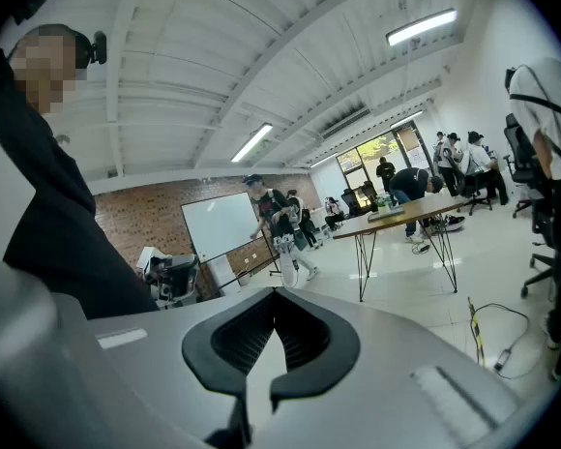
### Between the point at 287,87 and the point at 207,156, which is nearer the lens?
The point at 287,87.

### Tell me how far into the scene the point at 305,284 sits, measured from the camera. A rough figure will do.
Approx. 2.1 m.

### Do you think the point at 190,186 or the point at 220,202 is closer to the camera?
The point at 220,202.

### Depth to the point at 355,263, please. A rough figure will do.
Approx. 2.1 m.

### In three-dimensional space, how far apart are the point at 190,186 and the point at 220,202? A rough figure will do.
Approx. 1.1 m.

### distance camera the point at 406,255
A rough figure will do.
Approx. 1.6 m.

